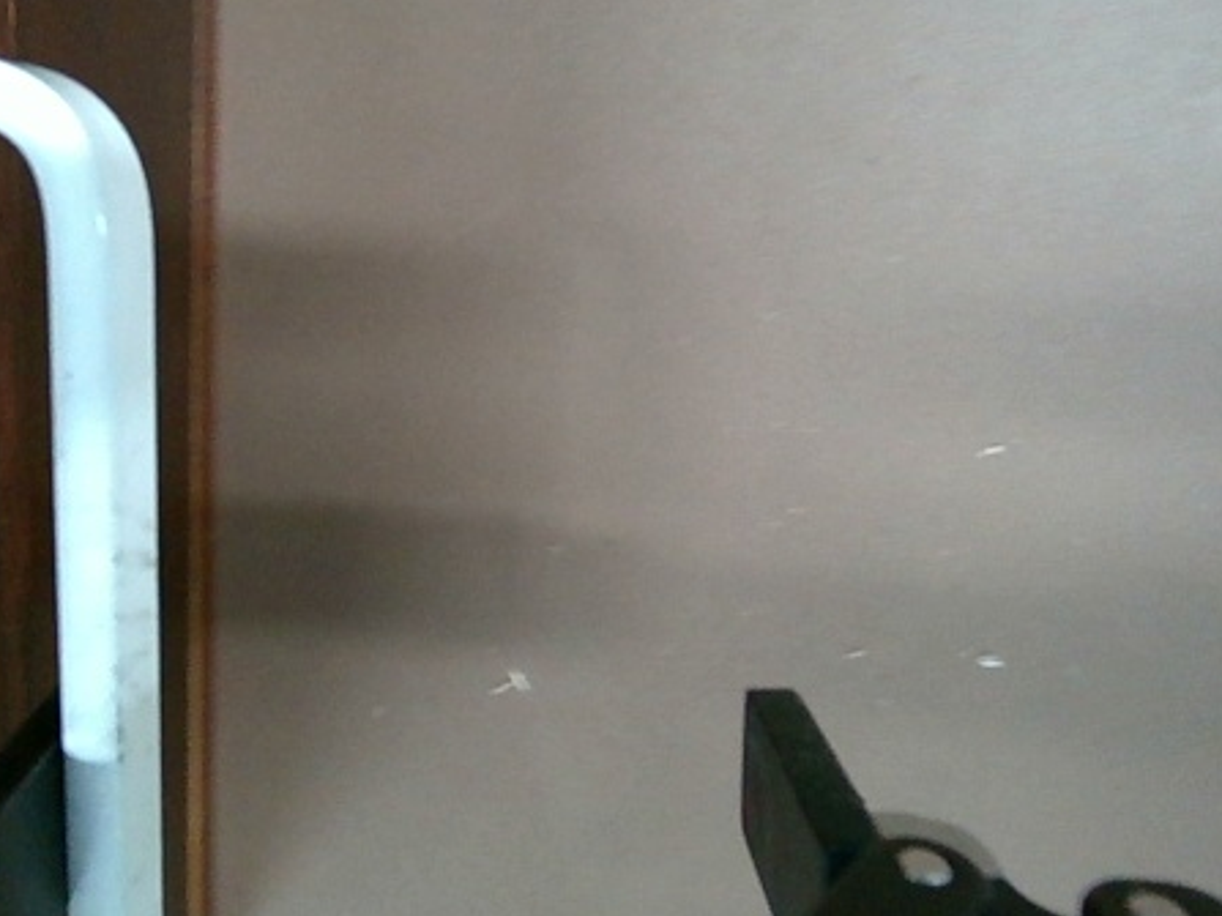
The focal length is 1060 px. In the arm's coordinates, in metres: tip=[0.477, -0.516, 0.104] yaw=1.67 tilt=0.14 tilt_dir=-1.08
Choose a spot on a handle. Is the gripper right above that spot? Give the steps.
Handle: pixel (61, 127)
Where the gripper would land: (516, 517)
Offset right in the picture ≈ -0.035 m
Offset up in the picture ≈ 0.093 m
Picture right, in the arm's axes = (cos(yaw), sin(yaw)) = (cos(1.67), sin(1.67)) = (-0.099, 0.995)
Picture up, in the arm's axes = (-sin(yaw), cos(yaw)) = (-0.995, -0.099)
Move = offset right × picture right + offset up × picture up = -0.035 × (-0.099, 0.995) + 0.093 × (-0.995, -0.099) = (-0.089, -0.044) m
Target = tip + move = (0.477, -0.516) + (-0.089, -0.044) = (0.388, -0.560) m
Length of the move = √((-0.089)² + (-0.044)²) = 0.099 m
Lined up (within 0.02 m)? 0.099 ≥ 0.02, so no
